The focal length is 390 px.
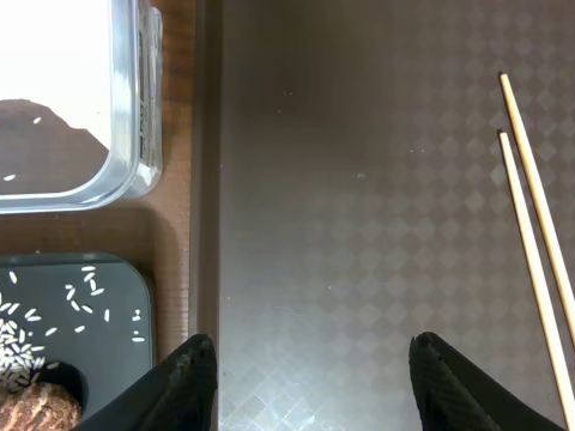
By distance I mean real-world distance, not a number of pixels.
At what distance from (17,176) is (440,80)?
25.5 centimetres

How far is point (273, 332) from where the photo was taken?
0.232 metres

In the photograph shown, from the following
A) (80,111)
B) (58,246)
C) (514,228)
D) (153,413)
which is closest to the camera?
(153,413)

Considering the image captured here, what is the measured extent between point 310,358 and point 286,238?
74mm

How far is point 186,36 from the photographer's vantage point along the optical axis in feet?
0.754

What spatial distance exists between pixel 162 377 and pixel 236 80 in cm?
19.4

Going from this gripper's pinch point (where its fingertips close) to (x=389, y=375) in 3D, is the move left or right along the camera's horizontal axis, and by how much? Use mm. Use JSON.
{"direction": "right", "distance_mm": 58}

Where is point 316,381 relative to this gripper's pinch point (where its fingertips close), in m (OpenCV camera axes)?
(0.012, 0.067, 0.139)

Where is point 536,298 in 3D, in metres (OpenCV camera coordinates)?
(0.167, 0.056, 0.248)

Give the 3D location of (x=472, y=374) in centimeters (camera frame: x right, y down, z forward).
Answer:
(3.4, 2.9, 6.8)

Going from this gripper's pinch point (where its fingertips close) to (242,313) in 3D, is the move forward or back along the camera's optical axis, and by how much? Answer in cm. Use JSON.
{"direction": "forward", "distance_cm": 13.6}

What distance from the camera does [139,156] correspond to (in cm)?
13.6

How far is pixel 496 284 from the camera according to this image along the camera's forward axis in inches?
9.68

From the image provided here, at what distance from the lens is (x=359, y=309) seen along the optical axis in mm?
237

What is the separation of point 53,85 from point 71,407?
0.167 meters

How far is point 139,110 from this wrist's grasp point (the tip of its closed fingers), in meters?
0.100

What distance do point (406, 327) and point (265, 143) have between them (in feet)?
0.471

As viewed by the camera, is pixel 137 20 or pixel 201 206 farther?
pixel 201 206

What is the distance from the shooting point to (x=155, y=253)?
0.229 meters

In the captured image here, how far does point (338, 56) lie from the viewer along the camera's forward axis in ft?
0.781

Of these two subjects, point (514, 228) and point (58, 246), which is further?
point (514, 228)

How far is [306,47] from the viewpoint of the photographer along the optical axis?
0.775ft

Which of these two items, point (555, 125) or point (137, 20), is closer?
point (137, 20)

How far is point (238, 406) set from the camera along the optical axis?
0.230 metres

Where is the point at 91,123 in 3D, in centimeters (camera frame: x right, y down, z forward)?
(-10.1, -4.8, 20.8)

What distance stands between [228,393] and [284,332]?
48mm

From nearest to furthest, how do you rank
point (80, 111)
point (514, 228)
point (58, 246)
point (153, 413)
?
point (153, 413)
point (80, 111)
point (58, 246)
point (514, 228)
